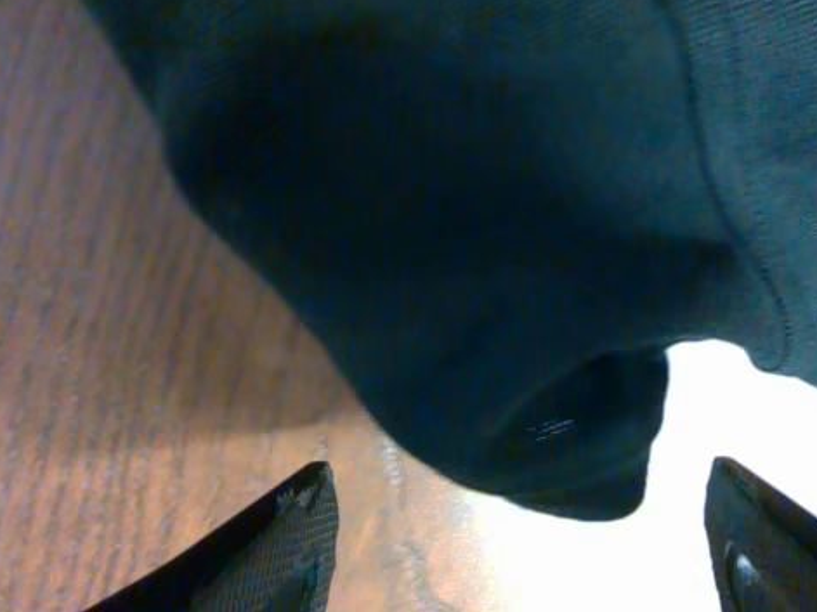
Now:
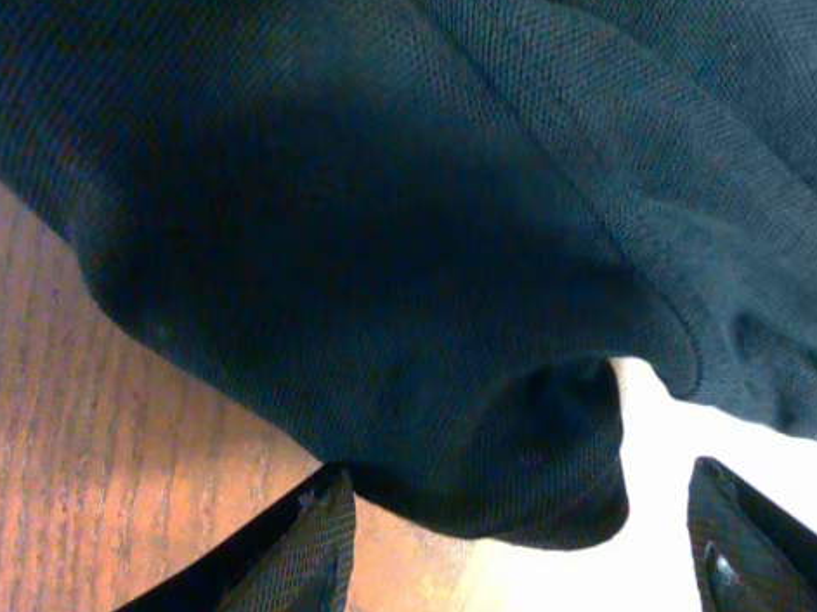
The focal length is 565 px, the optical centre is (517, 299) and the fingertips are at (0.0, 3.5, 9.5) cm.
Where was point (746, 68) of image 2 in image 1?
out of view
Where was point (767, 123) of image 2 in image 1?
out of view
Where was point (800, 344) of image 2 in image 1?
out of view
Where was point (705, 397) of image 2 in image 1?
[790, 369]
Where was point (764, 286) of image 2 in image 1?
out of view
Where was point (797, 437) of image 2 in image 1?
out of view
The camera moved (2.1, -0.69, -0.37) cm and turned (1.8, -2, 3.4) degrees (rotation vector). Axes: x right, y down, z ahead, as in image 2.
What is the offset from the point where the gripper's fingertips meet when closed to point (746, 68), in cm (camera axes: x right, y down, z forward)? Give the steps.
In image 1: out of view, so can't triangulate
Estimated depth ≈ 8.3 cm
Right of the camera = (x - centre x) × depth / focal length = (746 - 517) × 8.3 / 565 = 3.4 cm
Down from the camera = (y - centre y) × depth / focal length = (68 - 299) × 8.3 / 565 = -3.4 cm
From the fingertips = (right, down, depth) - fingertips = (3.4, -3.4, 8.3) - (0.0, 3.5, 9.5) = (3.4, -6.9, -1.2) cm
Between the fingers? no
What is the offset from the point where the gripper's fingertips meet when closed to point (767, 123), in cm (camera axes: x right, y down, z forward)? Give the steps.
In image 1: out of view, so can't triangulate
Estimated depth ≈ 8.7 cm
Right of the camera = (x - centre x) × depth / focal length = (767 - 517) × 8.7 / 565 = 3.8 cm
Down from the camera = (y - centre y) × depth / focal length = (123 - 299) × 8.7 / 565 = -2.7 cm
From the fingertips = (right, down, depth) - fingertips = (3.8, -2.7, 8.7) - (0.0, 3.5, 9.5) = (3.8, -6.2, -0.8) cm
Between the fingers? no
